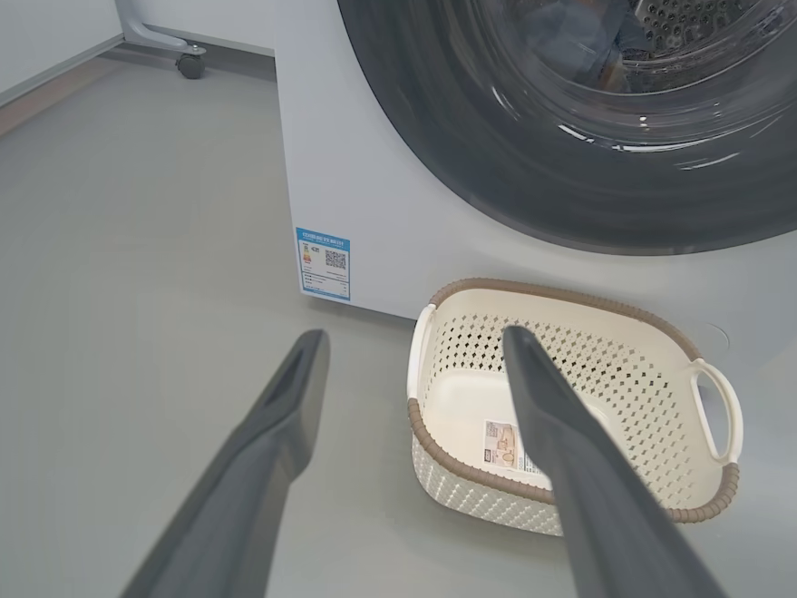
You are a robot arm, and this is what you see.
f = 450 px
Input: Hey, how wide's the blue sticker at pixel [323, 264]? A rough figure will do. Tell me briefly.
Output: The blue sticker at pixel [323, 264] measures 61 millimetres across.
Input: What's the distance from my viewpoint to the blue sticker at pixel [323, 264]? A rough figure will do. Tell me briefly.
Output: Looking through the camera, the blue sticker at pixel [323, 264] is about 533 millimetres away.
